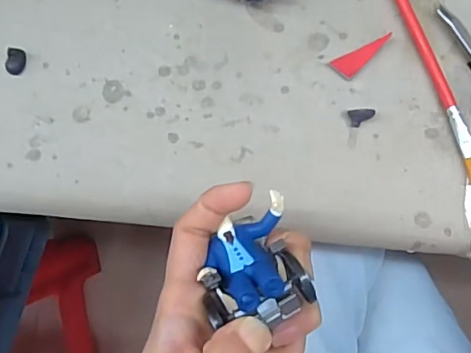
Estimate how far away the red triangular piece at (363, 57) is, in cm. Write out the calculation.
Opposite edges: (328, 65), (391, 35)
Real span ~ 4.4 cm
Apparent span = sqrt((391 - 328)**2 + (65 - 35)**2) = 70 px
Focal length ~ 490 px
Depth = focal length * real span / apparent span = 490 * 4.4 / 70 = 30.8 cm
